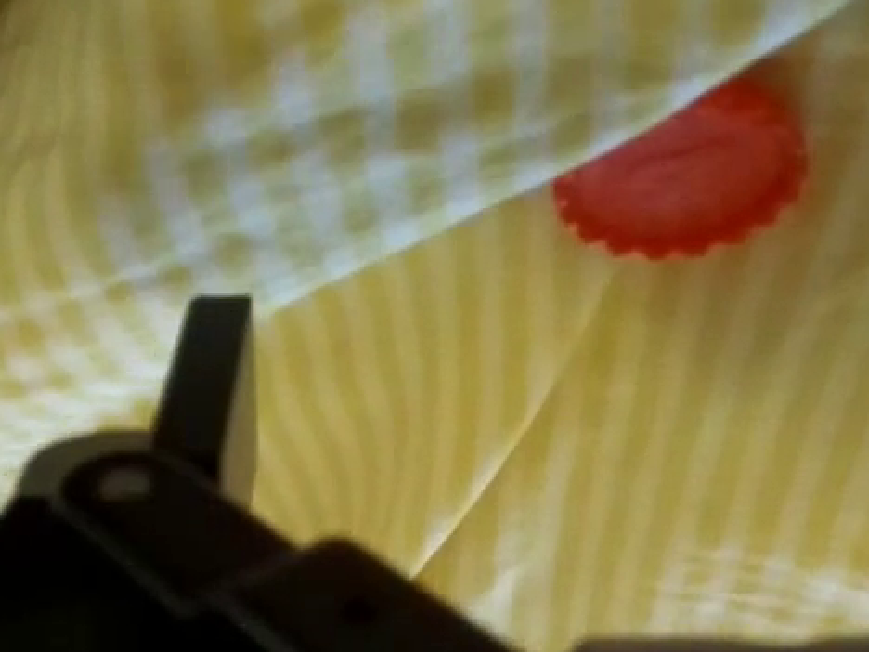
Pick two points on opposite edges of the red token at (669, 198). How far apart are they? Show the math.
Real span ≈ 3.2 cm
Opposite edges: (591, 244), (802, 123)
Span in pixels = √((802 − 591)² + (244 − 123)²) = 243 px
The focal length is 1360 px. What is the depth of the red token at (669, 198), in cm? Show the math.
Depth = focal length × real span / span in pixels = 1360 × 3.2 / 243 = 17.9 cm
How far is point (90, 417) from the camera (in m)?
0.220
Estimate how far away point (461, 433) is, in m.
0.227
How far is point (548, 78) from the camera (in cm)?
14.0
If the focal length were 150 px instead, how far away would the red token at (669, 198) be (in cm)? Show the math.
Depth = focal length × real span / span in pixels = 150 × 3.2 / 243 = 2.0 cm
